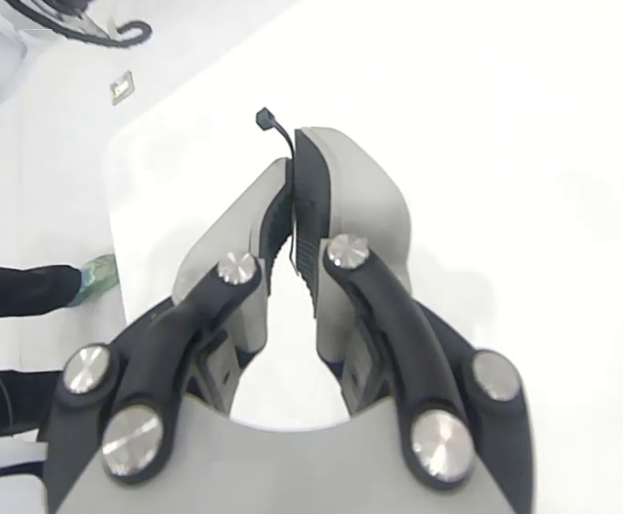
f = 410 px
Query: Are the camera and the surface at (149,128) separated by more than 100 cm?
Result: No.
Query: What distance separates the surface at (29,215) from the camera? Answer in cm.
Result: 160.9 cm.
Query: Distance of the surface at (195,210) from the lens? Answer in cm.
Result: 46.5 cm.
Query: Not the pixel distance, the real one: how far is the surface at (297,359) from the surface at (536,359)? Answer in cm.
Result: 19.1 cm.
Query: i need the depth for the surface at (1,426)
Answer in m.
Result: 1.017 m.
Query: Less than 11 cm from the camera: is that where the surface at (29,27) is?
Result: No.
